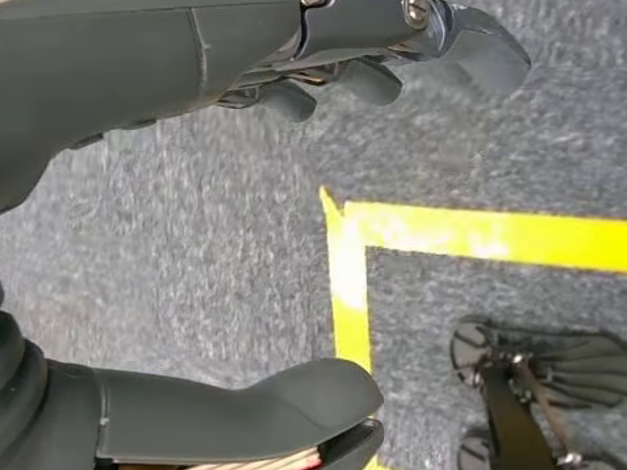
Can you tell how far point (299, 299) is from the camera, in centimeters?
91.8 cm

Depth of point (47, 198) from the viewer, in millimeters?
1238 mm

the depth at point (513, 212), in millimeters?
676 mm

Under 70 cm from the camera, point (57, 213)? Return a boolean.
False

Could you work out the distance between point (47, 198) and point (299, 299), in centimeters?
64.0 cm

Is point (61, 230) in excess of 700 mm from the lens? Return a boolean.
True

